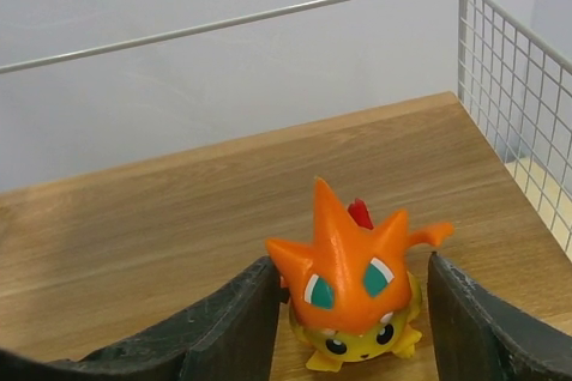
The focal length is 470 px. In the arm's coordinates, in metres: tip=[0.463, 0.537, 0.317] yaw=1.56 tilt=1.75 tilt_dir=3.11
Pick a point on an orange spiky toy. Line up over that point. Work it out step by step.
Orange spiky toy: pixel (355, 294)
Spot straight below the gripper: (351, 265)
Gap right in the picture ≈ 0.003 m
Gap up in the picture ≈ -0.022 m
Picture right, in the arm's axes = (cos(yaw), sin(yaw)) = (cos(1.56), sin(1.56)) = (0.011, 1.000)
Picture up, in the arm's axes = (-sin(yaw), cos(yaw)) = (-1.000, 0.011)
Move = gap right * picture right + gap up * picture up = 0.003 * (0.011, 1.000) + (-0.022) * (-1.000, 0.011) = (0.022, 0.003) m
Goal = tip + move = (0.463, 0.537) + (0.022, 0.003) = (0.485, 0.540) m
Distance to move = sqrt(0.022^2 + 0.003^2) = 0.022 m
Lined up to begin with (within 0.02 m)? 0.022 >= 0.02, so no
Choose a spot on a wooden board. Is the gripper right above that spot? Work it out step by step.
Wooden board: pixel (78, 261)
Spot straight below the gripper: (351, 265)
Gap right in the picture ≈ -0.140 m
Gap up in the picture ≈ 0.055 m
Picture right, in the arm's axes = (cos(yaw), sin(yaw)) = (cos(1.56), sin(1.56)) = (0.011, 1.000)
Picture up, in the arm's axes = (-sin(yaw), cos(yaw)) = (-1.000, 0.011)
Move = gap right * picture right + gap up * picture up = -0.140 * (0.011, 1.000) + 0.055 * (-1.000, 0.011) = (-0.057, -0.139) m
Goal = tip + move = (0.463, 0.537) + (-0.057, -0.139) = (0.406, 0.398) m
Distance to move = sqrt((-0.057)^2 + (-0.139)^2) = 0.150 m
Lined up (within 0.02 m)? 0.150 >= 0.02, so no
